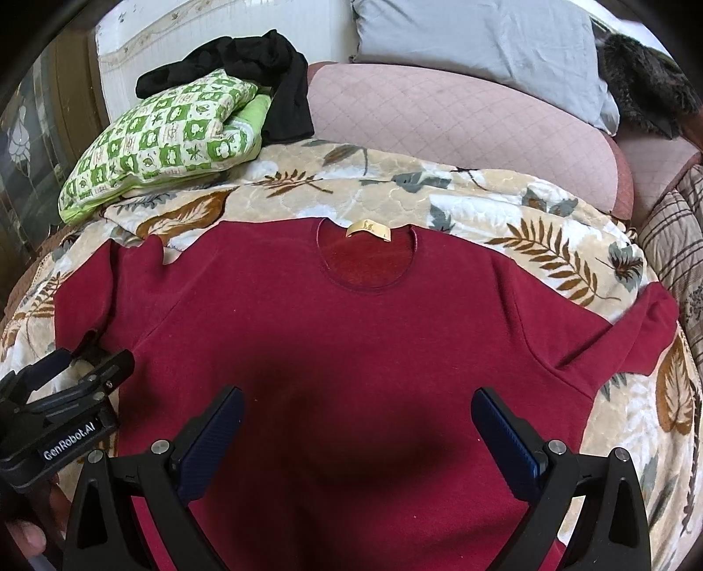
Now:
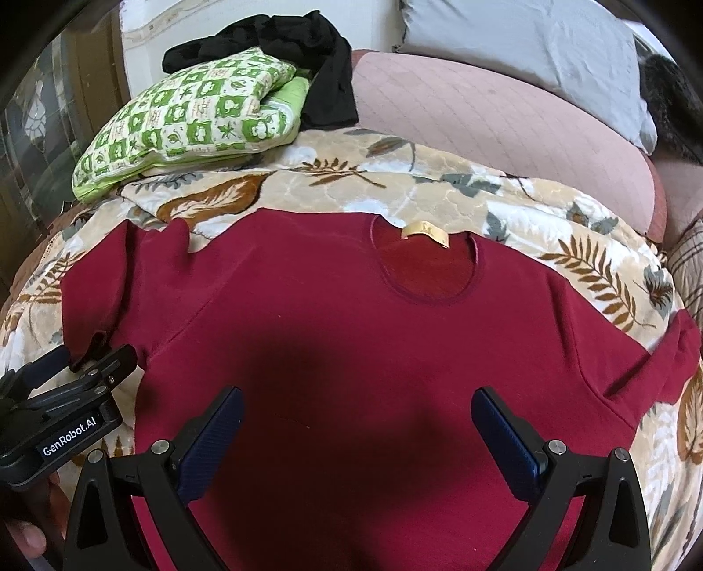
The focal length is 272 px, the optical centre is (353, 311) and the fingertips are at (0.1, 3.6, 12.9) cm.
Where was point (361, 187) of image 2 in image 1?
[311, 195]
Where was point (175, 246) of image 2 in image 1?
[151, 259]
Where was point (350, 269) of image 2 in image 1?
[294, 266]
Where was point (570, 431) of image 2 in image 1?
[519, 404]
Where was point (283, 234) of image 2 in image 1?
[241, 242]
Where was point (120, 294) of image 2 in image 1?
[107, 306]
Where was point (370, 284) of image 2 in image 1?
[310, 278]
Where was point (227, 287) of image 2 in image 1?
[193, 290]
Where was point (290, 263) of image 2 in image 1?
[244, 266]
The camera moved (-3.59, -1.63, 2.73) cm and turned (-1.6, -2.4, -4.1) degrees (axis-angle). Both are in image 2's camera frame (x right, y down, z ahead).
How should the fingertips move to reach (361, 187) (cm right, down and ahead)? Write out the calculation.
In image 1: (311, 195)
Lens distortion: too large to triangulate
Depth by eye ≈ 27.9 cm
Right of the camera ≈ 0.9 cm
Down from the camera ≈ -13.7 cm
Offset = (right, down, depth) - fingertips = (0.9, -13.7, 27.9) - (0.1, 3.6, 12.9) = (0.8, -17.3, 15.0) cm
Between the fingers? no
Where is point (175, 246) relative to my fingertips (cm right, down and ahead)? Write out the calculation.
In image 1: (151, 259)
Lens distortion: too large to triangulate
Depth by eye ≈ 19.3 cm
Right of the camera ≈ -15.4 cm
Down from the camera ≈ -5.6 cm
Offset = (right, down, depth) - fingertips = (-15.4, -5.6, 19.3) - (0.1, 3.6, 12.9) = (-15.5, -9.2, 6.4) cm
Between the fingers? no
